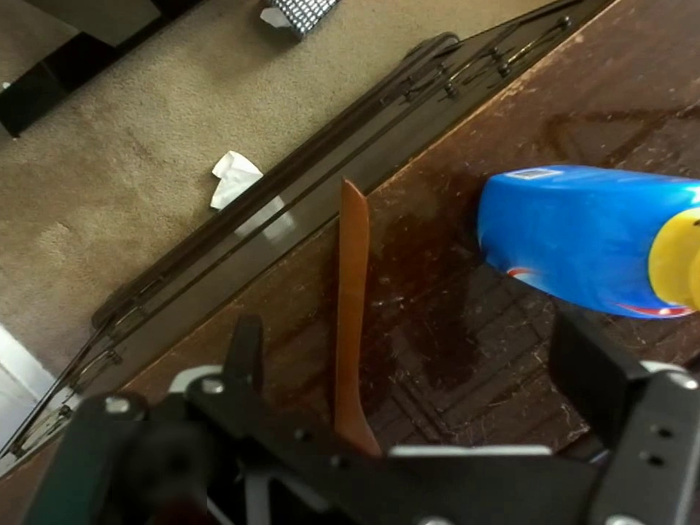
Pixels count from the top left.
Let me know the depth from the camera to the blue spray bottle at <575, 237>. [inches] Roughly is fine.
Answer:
Looks like 12 inches.
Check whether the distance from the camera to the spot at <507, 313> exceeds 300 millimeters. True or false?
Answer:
True
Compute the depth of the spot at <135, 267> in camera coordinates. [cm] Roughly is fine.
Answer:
Around 120 centimeters.
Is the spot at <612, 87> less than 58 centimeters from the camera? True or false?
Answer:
True
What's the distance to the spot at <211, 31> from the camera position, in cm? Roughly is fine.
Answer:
Maybe 110 centimeters.
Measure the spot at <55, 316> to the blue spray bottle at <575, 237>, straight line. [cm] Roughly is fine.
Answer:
Somewhere around 121 centimeters.
